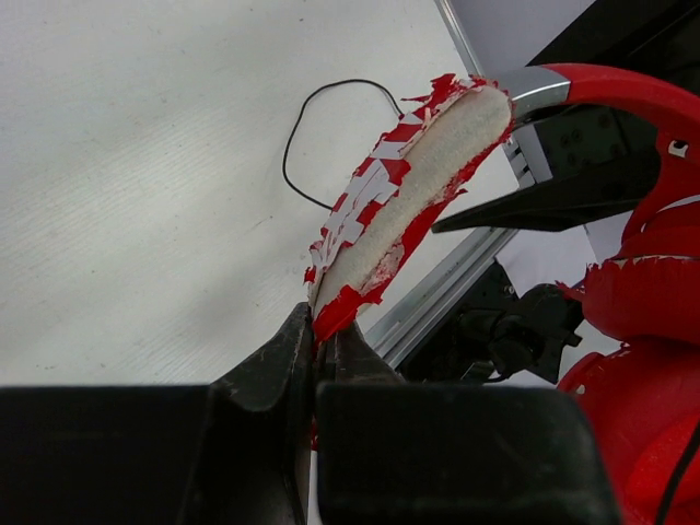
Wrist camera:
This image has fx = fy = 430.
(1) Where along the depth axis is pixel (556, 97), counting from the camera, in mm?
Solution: roughly 100 mm
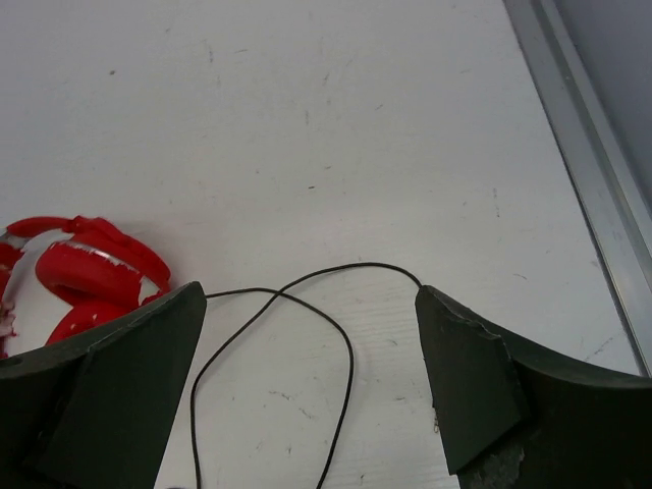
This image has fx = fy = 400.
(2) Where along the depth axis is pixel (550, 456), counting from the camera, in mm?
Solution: roughly 65 mm
